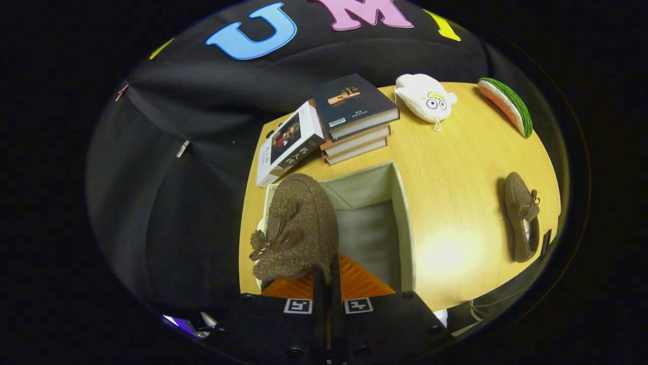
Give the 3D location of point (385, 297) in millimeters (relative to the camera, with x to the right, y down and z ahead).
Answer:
(28, 64, 65)

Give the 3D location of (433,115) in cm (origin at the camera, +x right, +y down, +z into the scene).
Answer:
(26.9, -21.8, 33.1)

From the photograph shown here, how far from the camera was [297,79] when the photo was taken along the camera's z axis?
0.528 meters

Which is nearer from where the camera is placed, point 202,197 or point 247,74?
point 247,74

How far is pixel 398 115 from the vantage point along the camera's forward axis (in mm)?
315

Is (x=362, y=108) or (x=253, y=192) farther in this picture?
(x=253, y=192)

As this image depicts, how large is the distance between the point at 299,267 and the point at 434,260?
29.8 cm

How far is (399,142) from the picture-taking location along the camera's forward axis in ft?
1.300

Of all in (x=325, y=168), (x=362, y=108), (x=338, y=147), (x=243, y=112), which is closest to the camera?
(x=362, y=108)

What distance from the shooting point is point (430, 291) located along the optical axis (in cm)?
23.0

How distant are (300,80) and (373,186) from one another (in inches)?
23.94

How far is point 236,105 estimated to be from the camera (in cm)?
58.6

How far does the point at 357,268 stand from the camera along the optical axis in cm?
11.1

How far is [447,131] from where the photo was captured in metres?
0.349

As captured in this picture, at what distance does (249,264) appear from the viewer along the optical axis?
441 mm

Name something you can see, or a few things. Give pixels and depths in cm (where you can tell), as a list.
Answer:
- wooden table (455, 177): 30.4 cm
- white book (288, 142): 42.6 cm
- watermelon-slice cushion (506, 104)
- open storage box (403, 223)
- brown fuzzy shoe (298, 228)
- white plush toy (424, 97): 31.5 cm

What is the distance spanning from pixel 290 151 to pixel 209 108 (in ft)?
1.967

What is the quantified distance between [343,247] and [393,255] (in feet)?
0.359
